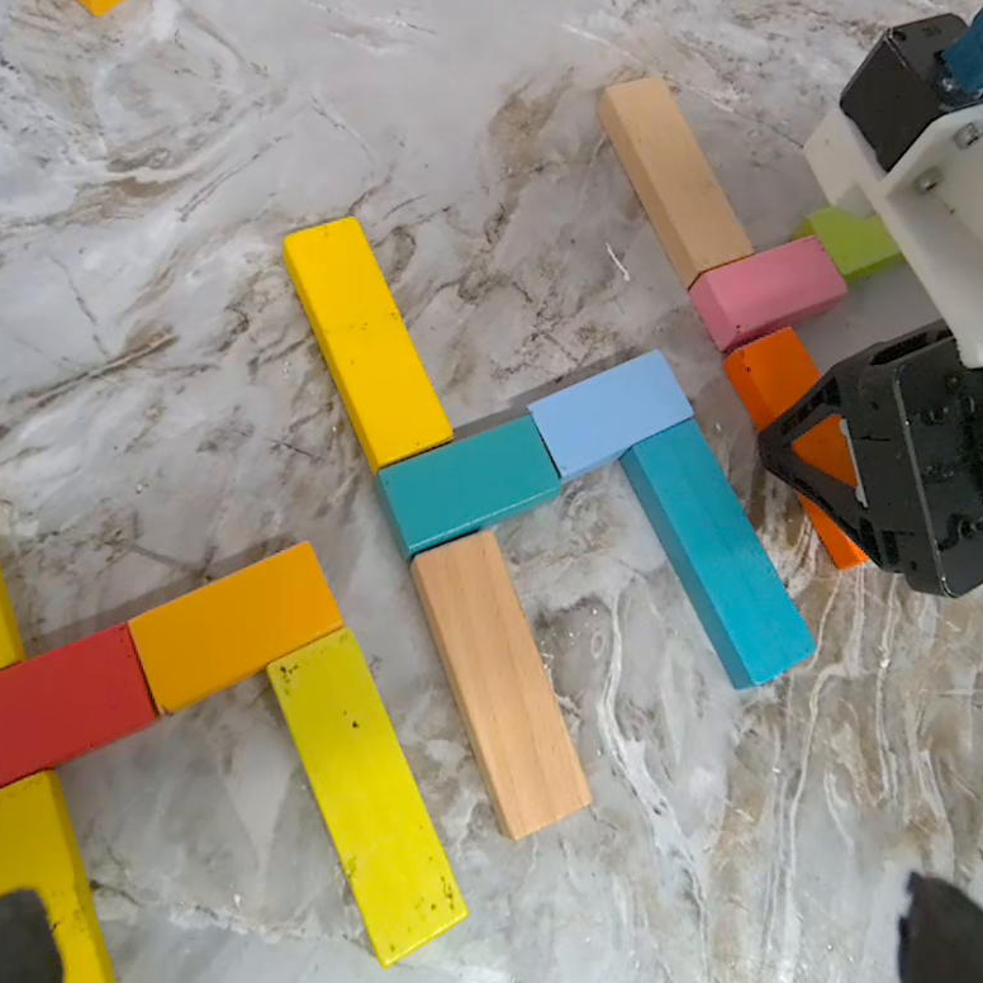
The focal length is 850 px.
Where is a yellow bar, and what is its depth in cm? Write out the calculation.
Pixel: (375, 813)
Edge pixels: (324, 814), (413, 779)
Size in the image = sqrt((413 - 324)^2 + (814 - 779)^2) = 96 px
Actual size: about 2.8 cm
Depth = focal length * actual size / size in the image = 850 * 2.8 / 96 = 24.8 cm
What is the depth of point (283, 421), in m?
0.307
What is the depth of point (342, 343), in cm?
30.5
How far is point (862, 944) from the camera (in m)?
0.287
